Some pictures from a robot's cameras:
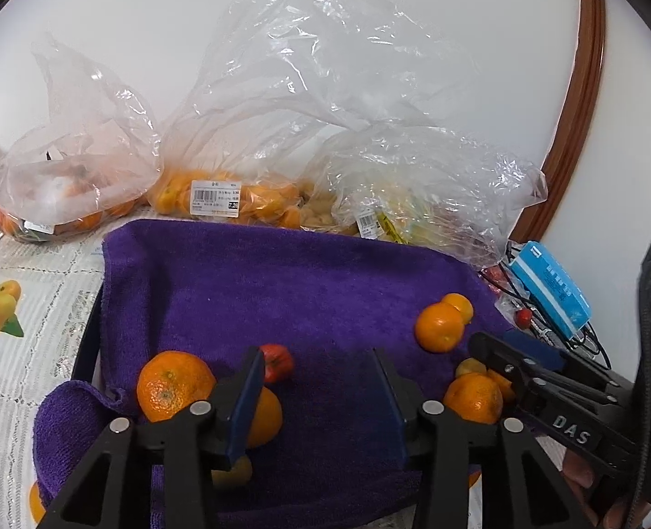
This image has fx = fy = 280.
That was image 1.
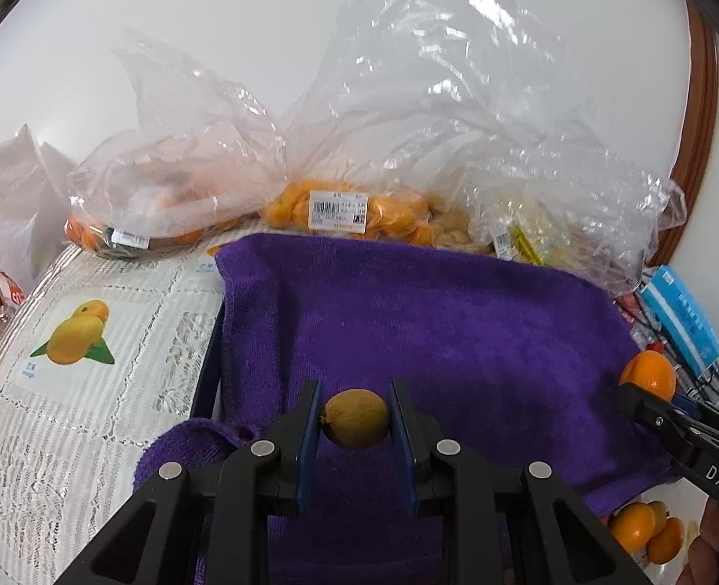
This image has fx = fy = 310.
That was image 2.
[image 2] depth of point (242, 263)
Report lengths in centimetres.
17.8 centimeters
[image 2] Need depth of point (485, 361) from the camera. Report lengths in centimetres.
19.4 centimeters
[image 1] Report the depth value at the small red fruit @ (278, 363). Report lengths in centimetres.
14.9 centimeters
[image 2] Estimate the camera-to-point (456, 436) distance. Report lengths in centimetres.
14.7 centimeters
